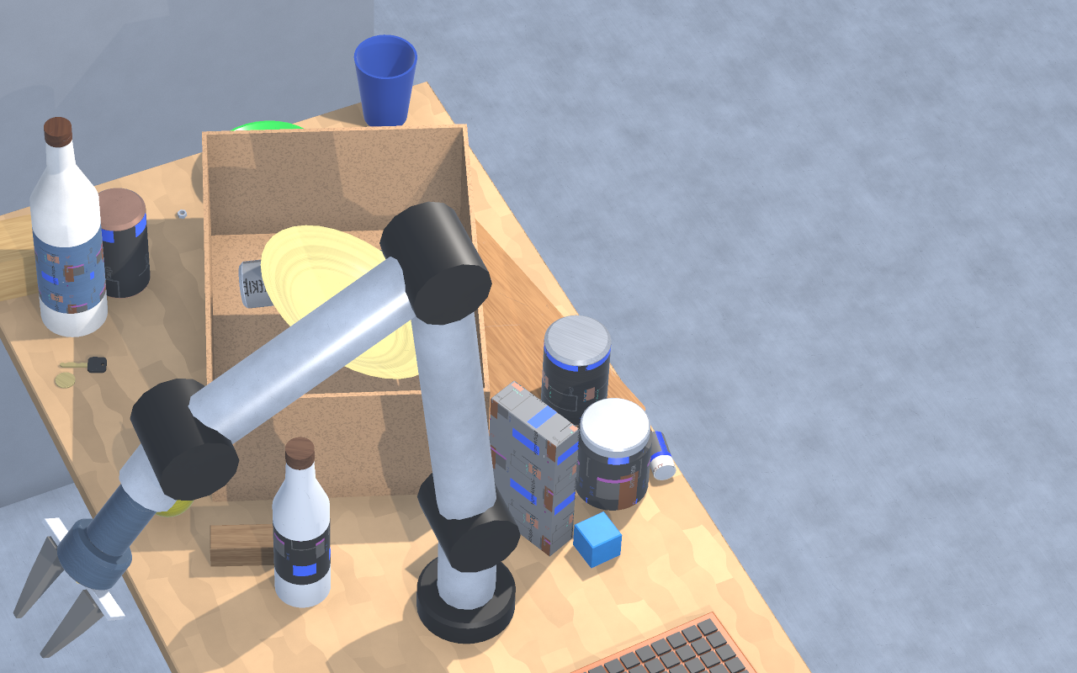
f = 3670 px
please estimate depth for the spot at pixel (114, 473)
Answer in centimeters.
403cm
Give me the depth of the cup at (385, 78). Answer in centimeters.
431cm
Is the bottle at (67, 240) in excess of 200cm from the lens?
yes
